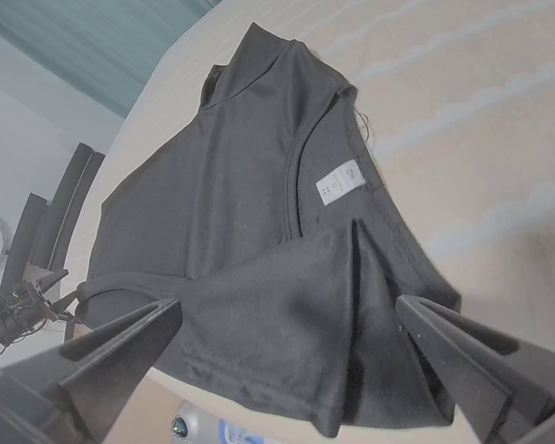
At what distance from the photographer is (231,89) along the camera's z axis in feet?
0.974

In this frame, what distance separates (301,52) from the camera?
21.7 centimetres

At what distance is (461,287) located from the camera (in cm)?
10.1

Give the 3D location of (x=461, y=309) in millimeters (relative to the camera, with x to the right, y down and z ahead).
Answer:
(90, 46, 98)

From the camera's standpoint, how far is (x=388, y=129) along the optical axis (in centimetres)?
15.2

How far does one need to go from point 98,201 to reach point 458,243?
2.744 ft

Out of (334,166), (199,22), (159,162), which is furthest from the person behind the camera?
(199,22)

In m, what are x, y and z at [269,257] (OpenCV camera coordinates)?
(-0.006, 0.025, 0.167)

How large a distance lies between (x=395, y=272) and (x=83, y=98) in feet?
9.761

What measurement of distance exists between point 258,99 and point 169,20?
69.65 inches

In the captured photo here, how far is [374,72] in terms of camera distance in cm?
17.2

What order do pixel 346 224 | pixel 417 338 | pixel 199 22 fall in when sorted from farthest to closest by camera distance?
pixel 199 22 > pixel 346 224 > pixel 417 338

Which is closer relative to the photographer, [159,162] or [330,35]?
[330,35]

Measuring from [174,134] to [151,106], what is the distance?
0.376m

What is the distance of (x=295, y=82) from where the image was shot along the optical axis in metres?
0.211

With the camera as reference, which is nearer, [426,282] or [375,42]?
[426,282]

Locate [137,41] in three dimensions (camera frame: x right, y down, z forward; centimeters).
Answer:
(-113.5, -137.7, 137.6)

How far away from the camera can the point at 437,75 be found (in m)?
0.135

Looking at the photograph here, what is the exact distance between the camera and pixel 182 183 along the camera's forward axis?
0.972 ft

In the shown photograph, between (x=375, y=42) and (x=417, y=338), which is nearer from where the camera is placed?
(x=417, y=338)

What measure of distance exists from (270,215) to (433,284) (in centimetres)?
12.1

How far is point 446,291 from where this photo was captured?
10.3 centimetres

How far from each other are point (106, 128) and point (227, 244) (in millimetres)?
2755
